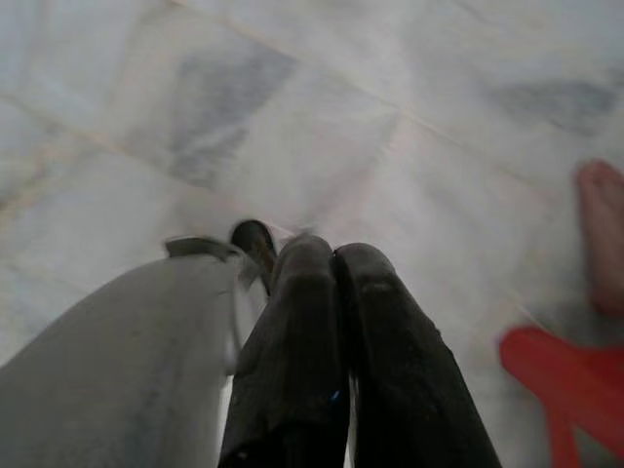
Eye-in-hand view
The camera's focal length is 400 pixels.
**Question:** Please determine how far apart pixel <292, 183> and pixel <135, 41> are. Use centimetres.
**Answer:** approximately 32.8 centimeters

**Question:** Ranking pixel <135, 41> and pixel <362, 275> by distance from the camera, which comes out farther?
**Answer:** pixel <135, 41>

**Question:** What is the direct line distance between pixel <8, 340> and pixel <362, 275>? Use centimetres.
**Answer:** approximately 77.4 centimeters

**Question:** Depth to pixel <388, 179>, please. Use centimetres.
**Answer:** approximately 62.0 centimeters

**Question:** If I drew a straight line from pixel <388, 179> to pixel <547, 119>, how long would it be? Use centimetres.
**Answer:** approximately 26.9 centimeters

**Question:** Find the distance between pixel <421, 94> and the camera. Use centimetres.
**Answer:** approximately 61.1 centimeters

